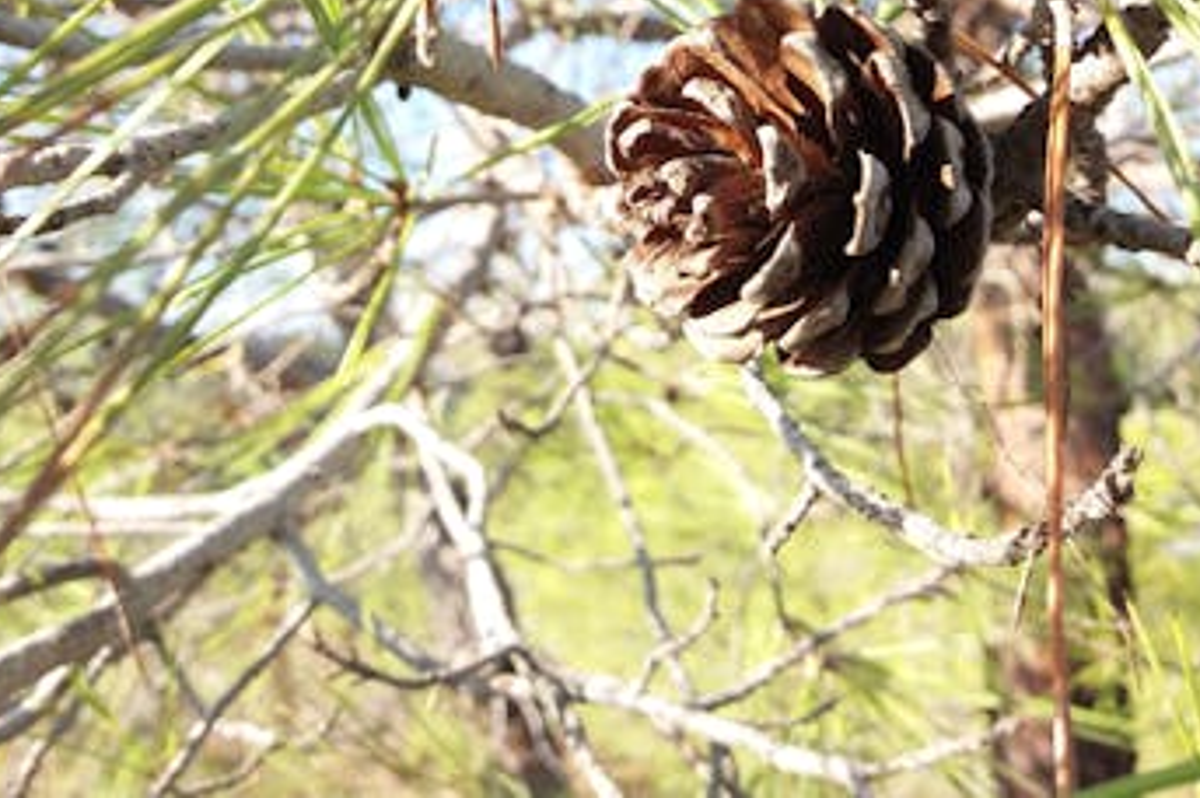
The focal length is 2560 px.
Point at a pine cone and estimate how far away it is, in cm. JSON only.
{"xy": [802, 187], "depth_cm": 46.0}
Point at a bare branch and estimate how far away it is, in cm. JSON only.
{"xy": [925, 526], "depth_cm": 47.0}
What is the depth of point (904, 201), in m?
0.456
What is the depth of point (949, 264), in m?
0.458
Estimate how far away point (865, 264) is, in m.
0.462
